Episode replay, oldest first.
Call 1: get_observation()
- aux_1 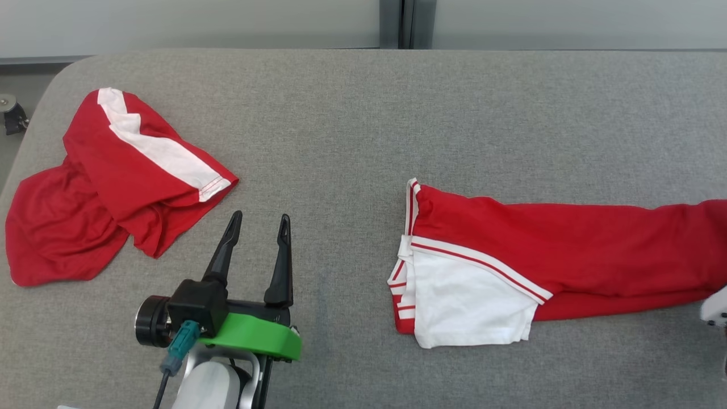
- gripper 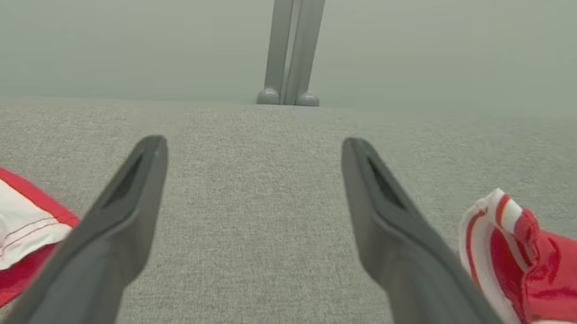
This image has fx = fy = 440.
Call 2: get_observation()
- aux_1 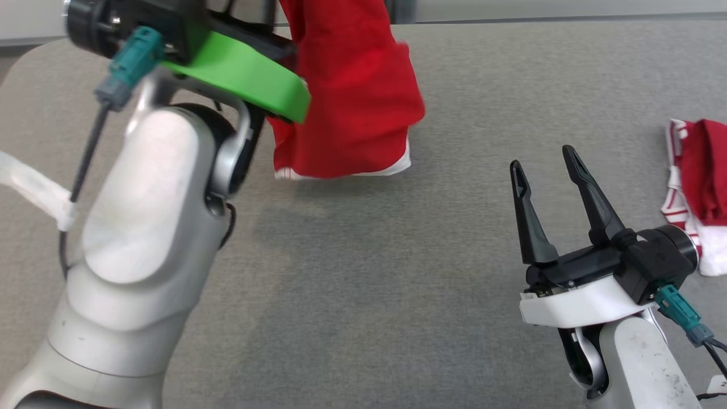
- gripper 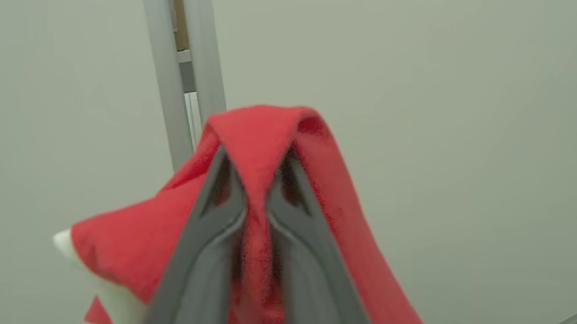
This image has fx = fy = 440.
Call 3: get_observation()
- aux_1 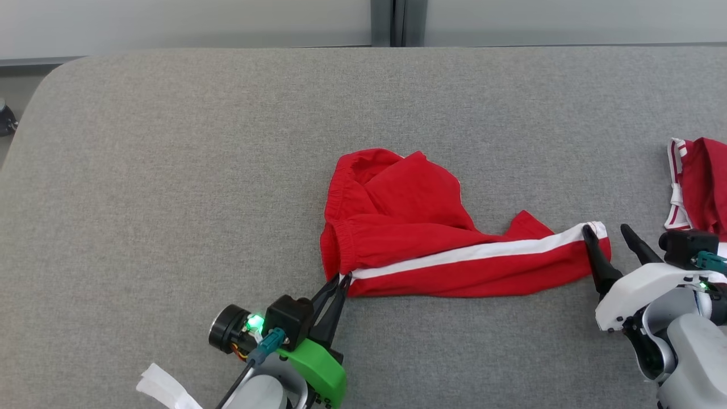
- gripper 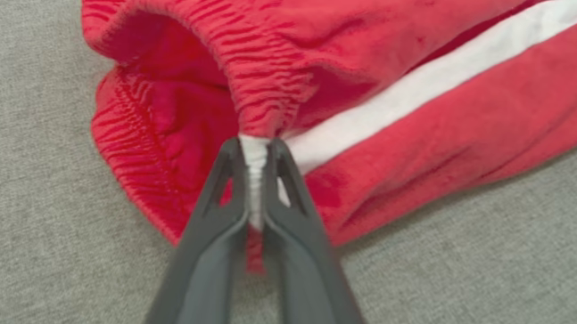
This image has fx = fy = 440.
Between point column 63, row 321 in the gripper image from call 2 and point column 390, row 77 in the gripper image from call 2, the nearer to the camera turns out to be point column 63, row 321 in the gripper image from call 2.
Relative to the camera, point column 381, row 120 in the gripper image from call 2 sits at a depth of 70.6 cm.
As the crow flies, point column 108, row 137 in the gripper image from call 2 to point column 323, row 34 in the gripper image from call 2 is 33.4 cm.
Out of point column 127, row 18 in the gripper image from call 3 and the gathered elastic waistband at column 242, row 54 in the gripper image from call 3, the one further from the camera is point column 127, row 18 in the gripper image from call 3.
